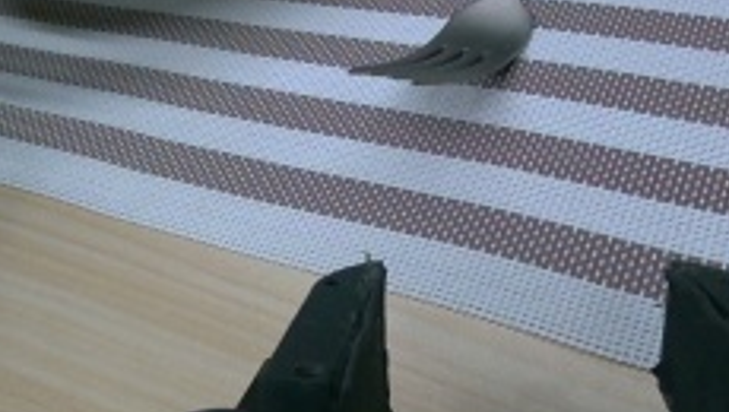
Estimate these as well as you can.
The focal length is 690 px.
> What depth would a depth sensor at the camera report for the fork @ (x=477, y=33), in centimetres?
18.1 centimetres.
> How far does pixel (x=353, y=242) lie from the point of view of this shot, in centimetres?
15.9 centimetres.
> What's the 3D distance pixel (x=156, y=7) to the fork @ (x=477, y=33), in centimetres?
11.2 centimetres.
